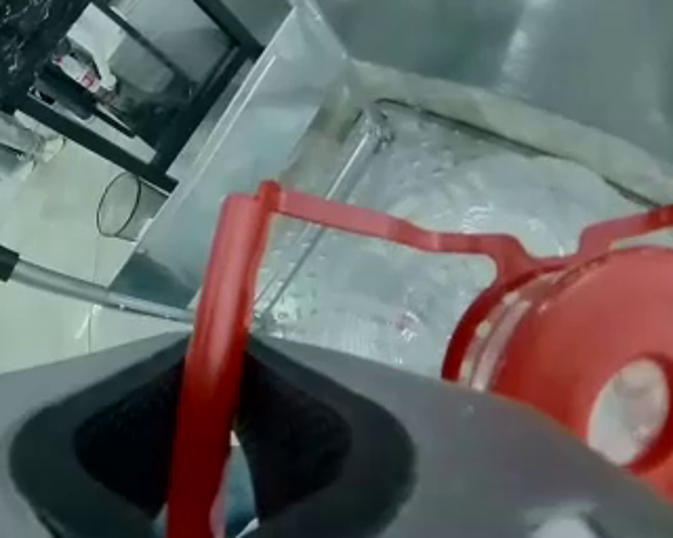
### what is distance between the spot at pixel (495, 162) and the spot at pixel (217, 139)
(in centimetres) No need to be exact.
~49 centimetres.

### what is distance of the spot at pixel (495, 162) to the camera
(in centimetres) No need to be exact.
~58 centimetres.

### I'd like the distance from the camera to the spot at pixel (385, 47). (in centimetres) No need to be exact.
~56 centimetres.

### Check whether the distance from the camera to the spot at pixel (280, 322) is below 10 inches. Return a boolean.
False

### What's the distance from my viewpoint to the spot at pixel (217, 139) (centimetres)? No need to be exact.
~35 centimetres.

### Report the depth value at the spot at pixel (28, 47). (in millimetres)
~279 millimetres.

